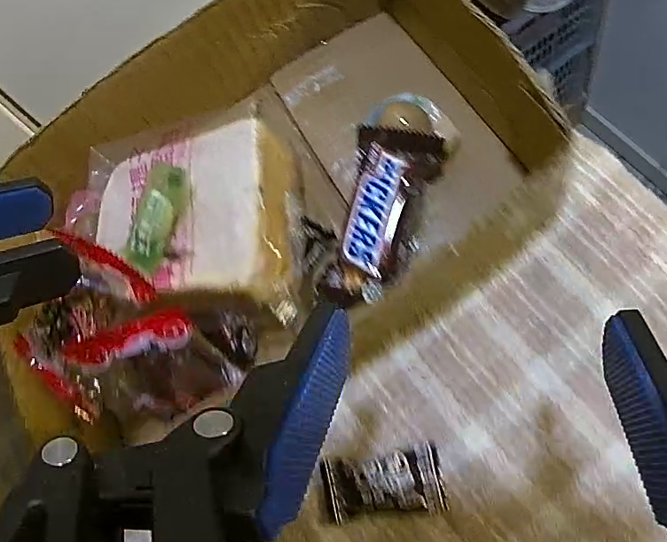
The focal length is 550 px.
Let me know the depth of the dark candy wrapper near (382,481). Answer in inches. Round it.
8 inches

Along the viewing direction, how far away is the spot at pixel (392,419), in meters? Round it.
0.23 meters

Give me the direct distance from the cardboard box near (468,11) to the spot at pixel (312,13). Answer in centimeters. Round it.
10 centimeters

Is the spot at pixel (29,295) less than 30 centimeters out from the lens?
yep

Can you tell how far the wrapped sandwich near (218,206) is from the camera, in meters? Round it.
0.22 meters

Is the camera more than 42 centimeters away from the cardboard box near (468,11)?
nope

